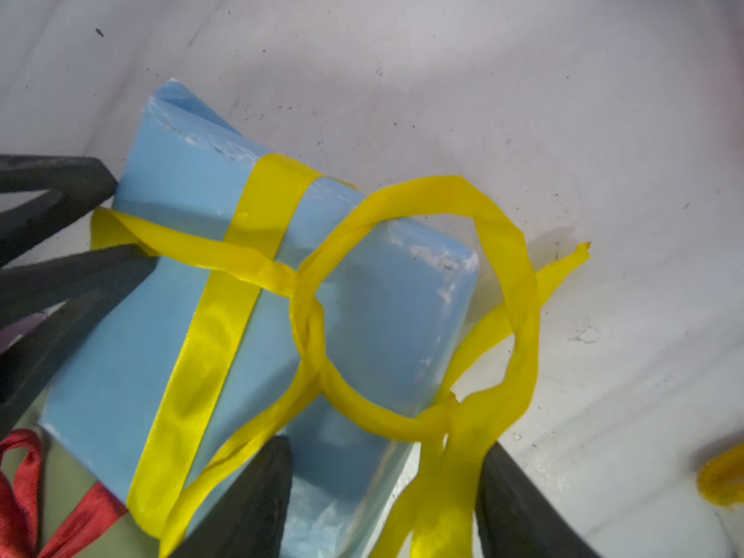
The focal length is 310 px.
how much sideways and how much vertical for the gripper to target the yellow ribbon near 445,539
-> 1.7 cm to the right, 0.5 cm down
For alignment with the light blue gift box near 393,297, what lateral step should the arm take?
-> 0.4 cm to the right
How far must the jaws travel forward to reach the level of the light blue gift box?
-> 1.4 cm
